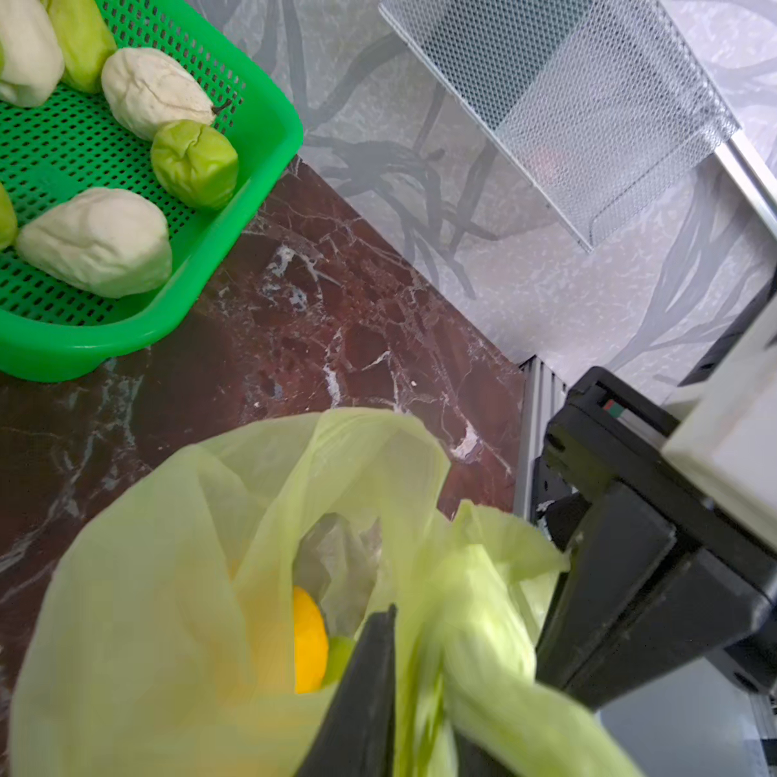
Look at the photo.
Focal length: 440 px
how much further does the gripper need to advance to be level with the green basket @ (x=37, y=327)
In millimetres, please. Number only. 131
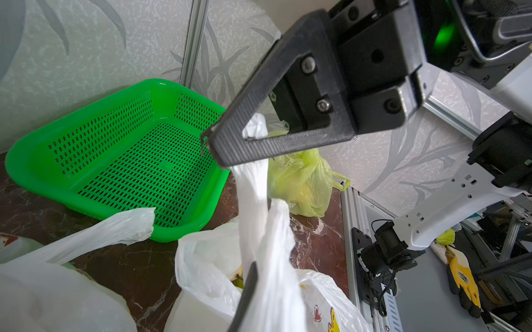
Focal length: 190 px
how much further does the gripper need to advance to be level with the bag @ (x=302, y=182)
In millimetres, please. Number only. 340
